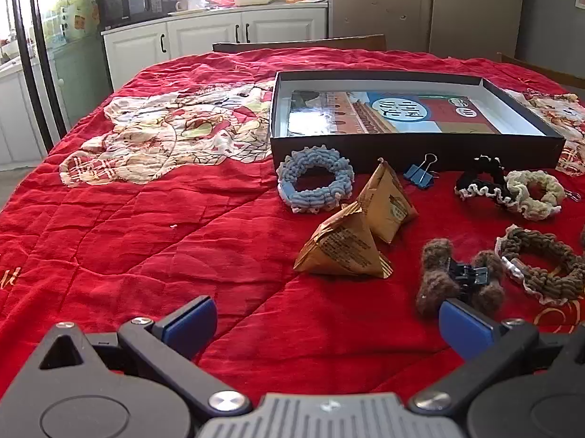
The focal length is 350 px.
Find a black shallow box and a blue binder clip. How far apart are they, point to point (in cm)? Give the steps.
Black shallow box: at (454, 153), depth ≈ 32.4 cm
Blue binder clip: at (419, 175), depth ≈ 31.7 cm
Gap in the image plane ≈ 4.4 cm
Depth gap = 32.4 − 31.7 = 0.7 cm
Distance = √(gap in the image plane² + depth gap²) = √(4.4² + 0.7²) = 4.5 cm
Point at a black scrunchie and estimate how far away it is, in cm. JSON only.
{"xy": [480, 184], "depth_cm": 27.3}
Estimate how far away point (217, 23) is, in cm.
165.4
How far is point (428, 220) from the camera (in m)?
0.275
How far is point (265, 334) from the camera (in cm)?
19.0
